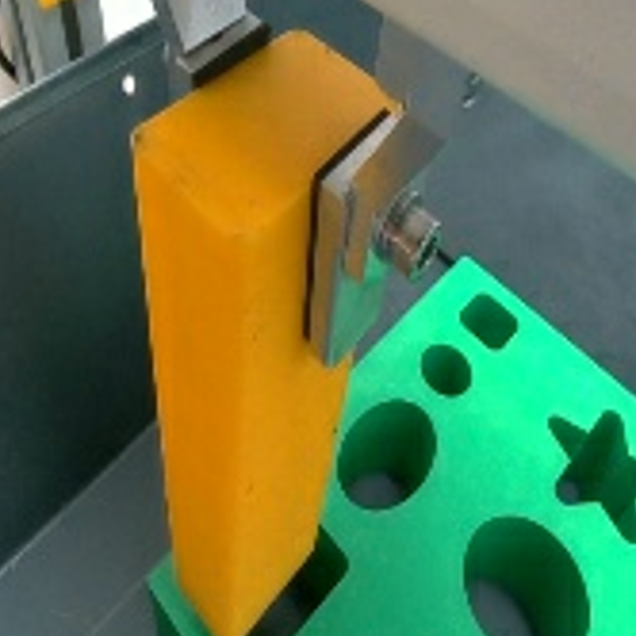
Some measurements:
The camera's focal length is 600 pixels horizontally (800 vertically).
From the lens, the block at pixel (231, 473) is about 15.5 cm away.
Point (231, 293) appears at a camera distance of 12.1 cm.
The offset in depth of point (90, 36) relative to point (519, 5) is 23.5 cm.
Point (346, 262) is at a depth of 12.6 cm.
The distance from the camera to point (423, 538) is 26.4 cm.
